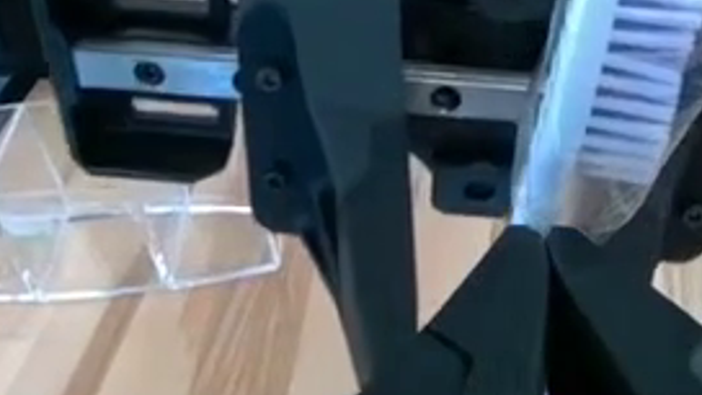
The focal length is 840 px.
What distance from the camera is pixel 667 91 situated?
10.6cm

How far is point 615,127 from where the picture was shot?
0.355 feet

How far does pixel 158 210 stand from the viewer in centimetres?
49.8

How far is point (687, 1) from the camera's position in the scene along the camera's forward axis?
10.1cm

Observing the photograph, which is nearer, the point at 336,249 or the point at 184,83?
the point at 336,249

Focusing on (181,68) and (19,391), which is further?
(19,391)

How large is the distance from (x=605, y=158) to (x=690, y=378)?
0.163 ft

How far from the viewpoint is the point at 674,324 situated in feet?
0.244

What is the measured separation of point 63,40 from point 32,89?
45.4 centimetres

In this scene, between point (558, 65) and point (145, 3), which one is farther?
point (145, 3)

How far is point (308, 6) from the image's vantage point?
0.147 m

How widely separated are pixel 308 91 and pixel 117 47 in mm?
54

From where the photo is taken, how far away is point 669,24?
0.336 feet

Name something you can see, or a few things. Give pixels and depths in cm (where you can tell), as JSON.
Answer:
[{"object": "white toothbrush", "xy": [612, 73], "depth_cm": 10.6}, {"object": "clear plastic holder", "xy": [78, 231]}]

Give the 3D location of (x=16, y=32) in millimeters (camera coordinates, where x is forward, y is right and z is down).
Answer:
(576, -218, -110)

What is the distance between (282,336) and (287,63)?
0.292 m

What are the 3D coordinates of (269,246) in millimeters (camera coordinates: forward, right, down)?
(470, -42, 26)

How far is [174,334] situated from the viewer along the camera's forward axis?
43.9 centimetres
